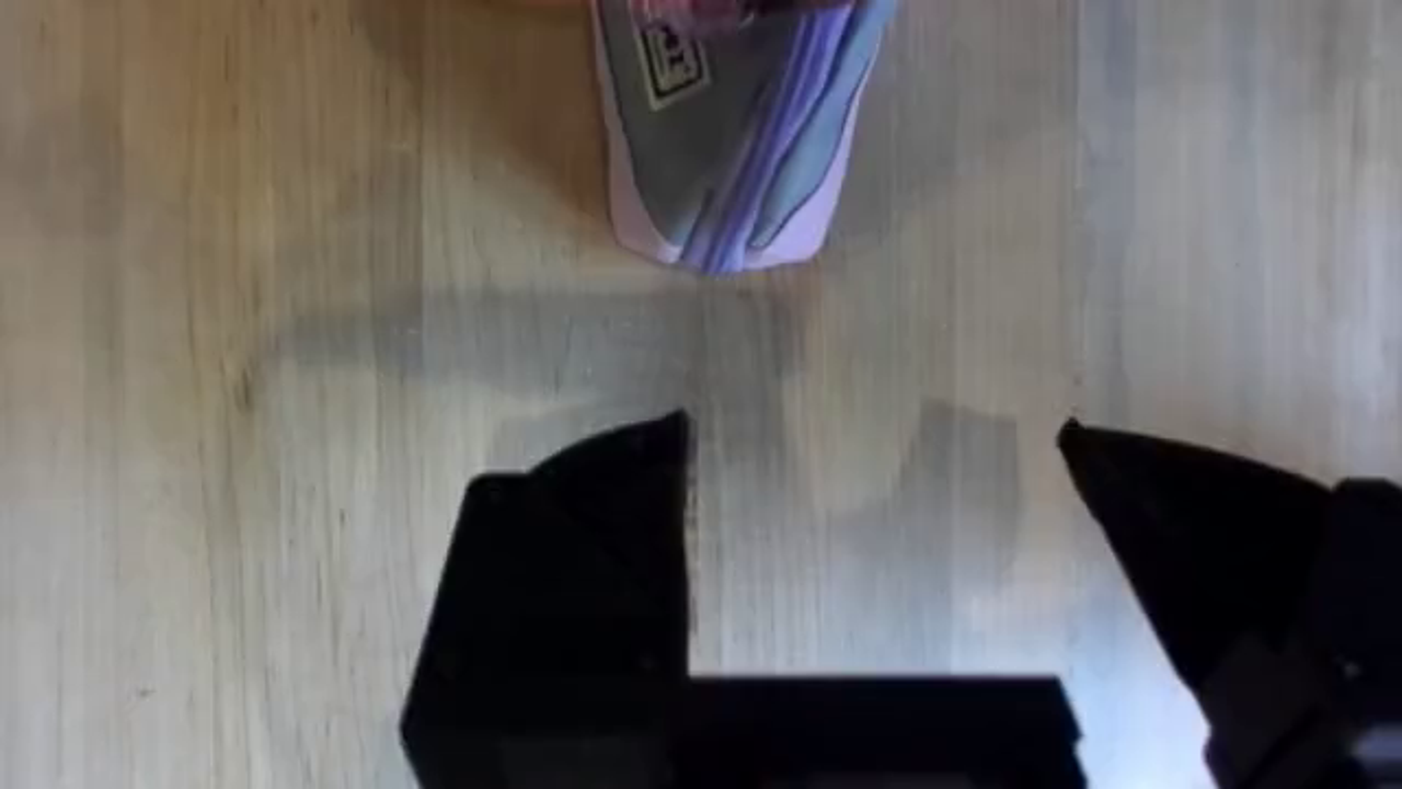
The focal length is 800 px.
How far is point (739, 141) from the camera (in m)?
0.208
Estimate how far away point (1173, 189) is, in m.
0.300
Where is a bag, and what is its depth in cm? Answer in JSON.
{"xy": [732, 99], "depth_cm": 20.8}
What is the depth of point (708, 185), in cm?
22.0
